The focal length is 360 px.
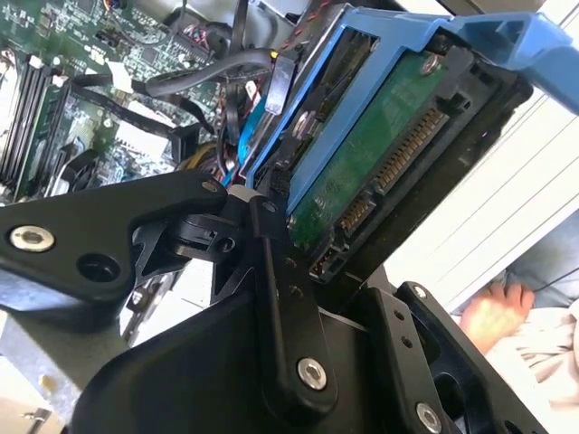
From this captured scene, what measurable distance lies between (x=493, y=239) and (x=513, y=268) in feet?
1.18

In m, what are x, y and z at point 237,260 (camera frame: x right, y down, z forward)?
(-0.016, 0.014, 0.109)

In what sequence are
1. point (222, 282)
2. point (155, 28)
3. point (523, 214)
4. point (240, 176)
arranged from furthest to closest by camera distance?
1. point (523, 214)
2. point (155, 28)
3. point (240, 176)
4. point (222, 282)

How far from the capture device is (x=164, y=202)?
0.09m

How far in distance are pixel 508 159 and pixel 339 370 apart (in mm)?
387

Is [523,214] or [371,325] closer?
[371,325]

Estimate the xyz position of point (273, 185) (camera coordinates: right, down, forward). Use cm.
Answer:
(-0.6, -1.2, 14.3)

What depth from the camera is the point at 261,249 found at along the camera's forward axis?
0.09 m

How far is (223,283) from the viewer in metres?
0.11

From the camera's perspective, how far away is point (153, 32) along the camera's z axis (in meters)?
0.30

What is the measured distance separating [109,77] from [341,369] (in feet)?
0.74

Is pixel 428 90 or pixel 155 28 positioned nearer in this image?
pixel 428 90

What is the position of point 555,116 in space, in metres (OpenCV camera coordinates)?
(0.267, -0.101, 0.354)

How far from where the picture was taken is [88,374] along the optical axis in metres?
0.06

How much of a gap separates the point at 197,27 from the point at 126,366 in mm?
301

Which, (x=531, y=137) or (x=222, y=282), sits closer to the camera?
(x=222, y=282)

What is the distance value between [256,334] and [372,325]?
35 mm

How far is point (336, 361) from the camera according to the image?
0.08 metres

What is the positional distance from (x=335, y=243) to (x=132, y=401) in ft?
0.22

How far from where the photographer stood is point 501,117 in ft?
0.26

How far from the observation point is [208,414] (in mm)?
57

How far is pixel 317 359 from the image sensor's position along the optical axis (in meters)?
0.07

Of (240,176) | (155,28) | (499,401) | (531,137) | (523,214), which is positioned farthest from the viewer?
(523,214)
